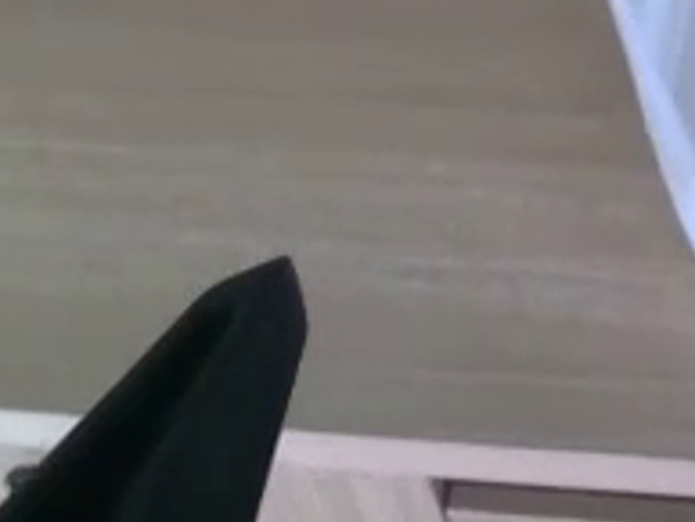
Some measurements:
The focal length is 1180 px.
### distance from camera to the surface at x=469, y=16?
Roughly 55.1 centimetres.

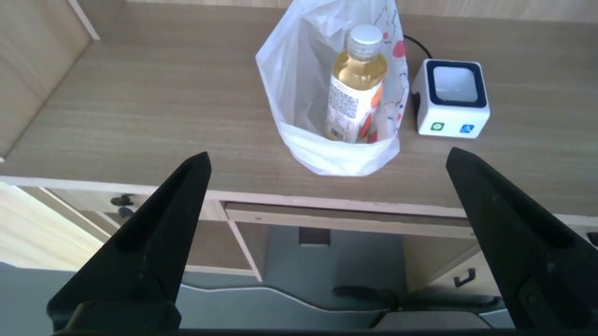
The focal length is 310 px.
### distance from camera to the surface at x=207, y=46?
Roughly 60.3 centimetres.

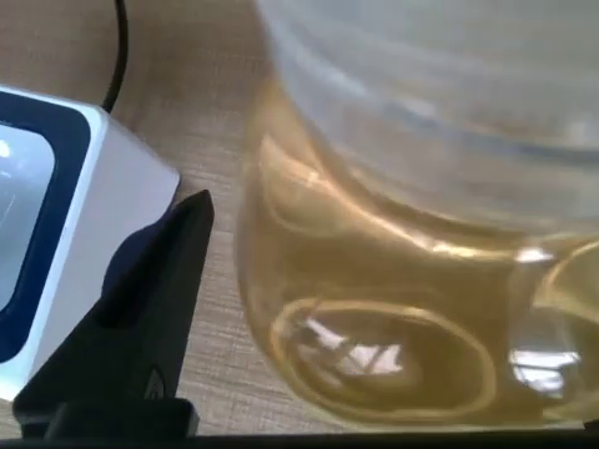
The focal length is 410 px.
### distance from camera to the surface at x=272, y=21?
Roughly 22.4 centimetres.

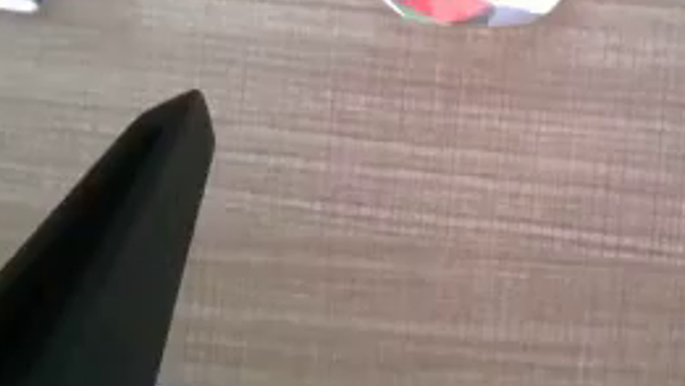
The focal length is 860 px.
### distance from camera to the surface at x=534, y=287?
Roughly 25.6 centimetres.

